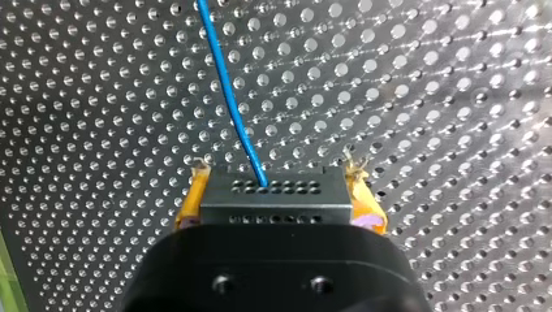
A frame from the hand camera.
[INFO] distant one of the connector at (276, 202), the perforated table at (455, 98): the perforated table
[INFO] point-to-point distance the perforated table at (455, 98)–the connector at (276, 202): 0.210 metres
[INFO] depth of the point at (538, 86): 0.254 metres
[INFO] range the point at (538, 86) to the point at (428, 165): 0.084 metres
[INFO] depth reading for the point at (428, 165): 0.288 metres
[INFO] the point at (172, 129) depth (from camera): 0.341 metres
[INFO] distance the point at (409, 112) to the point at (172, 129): 0.195 metres
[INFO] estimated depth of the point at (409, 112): 0.279 metres
